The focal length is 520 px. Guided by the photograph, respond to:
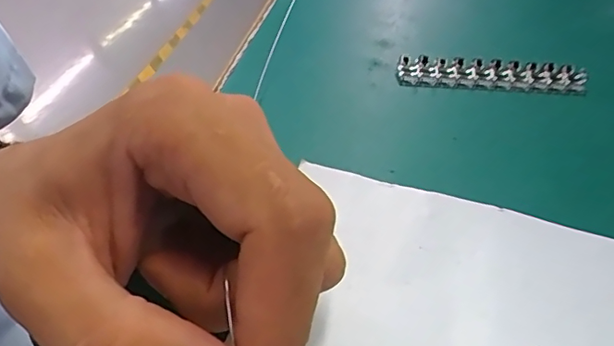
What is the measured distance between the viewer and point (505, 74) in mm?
307

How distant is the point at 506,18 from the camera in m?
0.388

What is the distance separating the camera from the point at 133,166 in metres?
0.124

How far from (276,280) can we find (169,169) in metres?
0.036

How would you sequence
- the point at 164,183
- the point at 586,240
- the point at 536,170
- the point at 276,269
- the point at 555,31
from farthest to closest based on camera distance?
the point at 555,31 > the point at 536,170 > the point at 586,240 > the point at 164,183 > the point at 276,269

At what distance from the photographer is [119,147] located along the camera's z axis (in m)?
0.122

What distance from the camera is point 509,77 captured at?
312 mm

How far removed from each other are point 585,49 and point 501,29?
108 mm

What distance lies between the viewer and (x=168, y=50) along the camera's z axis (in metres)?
1.707

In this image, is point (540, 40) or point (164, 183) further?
point (540, 40)

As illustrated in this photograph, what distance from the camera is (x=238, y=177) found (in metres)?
0.109

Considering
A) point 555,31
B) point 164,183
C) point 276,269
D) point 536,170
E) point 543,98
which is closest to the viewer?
point 276,269

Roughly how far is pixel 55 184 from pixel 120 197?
18 millimetres

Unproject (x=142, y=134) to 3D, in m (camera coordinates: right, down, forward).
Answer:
(-0.038, -0.009, 0.119)

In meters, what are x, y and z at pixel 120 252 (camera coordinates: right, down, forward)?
(-0.047, 0.020, 0.131)

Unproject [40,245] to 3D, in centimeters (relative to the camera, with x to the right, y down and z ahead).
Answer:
(-6.3, 1.7, 12.3)

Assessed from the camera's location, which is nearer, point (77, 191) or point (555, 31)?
point (77, 191)

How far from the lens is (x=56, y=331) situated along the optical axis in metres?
0.110

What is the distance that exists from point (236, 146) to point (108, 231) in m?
0.043

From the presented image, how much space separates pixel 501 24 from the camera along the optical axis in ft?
1.294

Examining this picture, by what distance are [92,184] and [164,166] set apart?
22mm

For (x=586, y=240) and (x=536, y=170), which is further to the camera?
(x=536, y=170)
